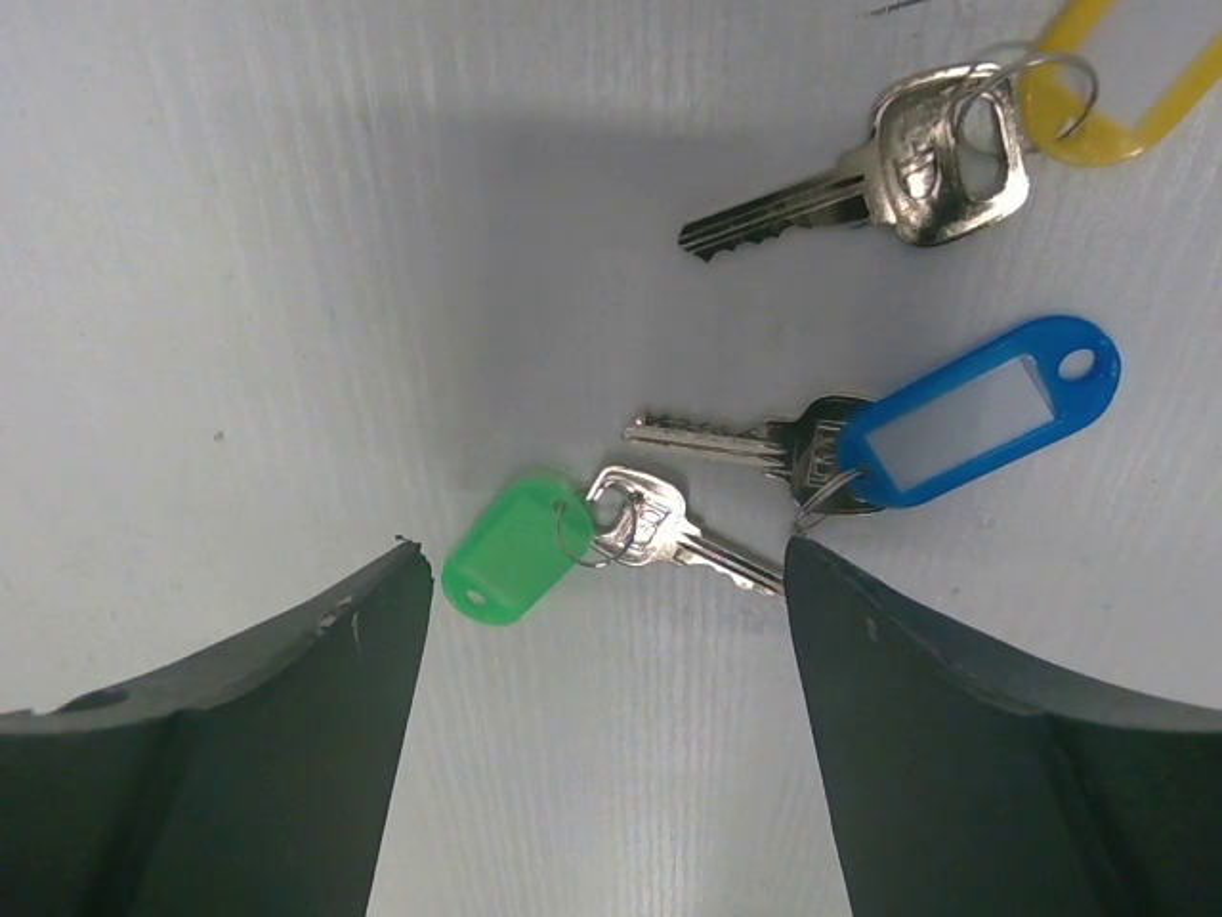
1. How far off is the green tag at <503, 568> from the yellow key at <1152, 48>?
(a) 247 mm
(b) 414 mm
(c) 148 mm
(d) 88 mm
(c)
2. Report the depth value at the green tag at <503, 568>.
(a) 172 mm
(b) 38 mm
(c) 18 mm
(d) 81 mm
(a)
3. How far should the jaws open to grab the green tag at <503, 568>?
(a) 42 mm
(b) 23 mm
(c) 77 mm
(b)
